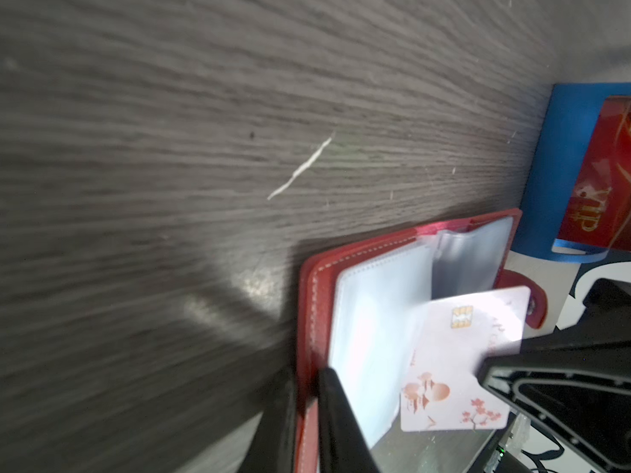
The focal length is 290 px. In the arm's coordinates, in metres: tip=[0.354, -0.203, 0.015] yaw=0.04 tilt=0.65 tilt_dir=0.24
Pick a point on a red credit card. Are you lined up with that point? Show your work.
Red credit card: at (623, 175)
Where the gripper would land if lowered vertically: (298, 390)
Offset right in the picture ≈ 0.216 m
Offset up in the picture ≈ 0.048 m
Picture right, in the arm's axes = (cos(yaw), sin(yaw)) = (cos(0.04), sin(0.04)) = (0.999, 0.040)
Picture up, in the arm's axes = (-sin(yaw), cos(yaw)) = (-0.040, 0.999)
Move = offset right * picture right + offset up * picture up = 0.216 * (0.999, 0.040) + 0.048 * (-0.040, 0.999) = (0.214, 0.057) m
Goal = tip + move = (0.354, -0.203) + (0.214, 0.057) = (0.568, -0.146) m
Distance to move = sqrt(0.214^2 + 0.057^2) = 0.221 m
Lined up (within 0.02 m)? 0.221 >= 0.02, so no
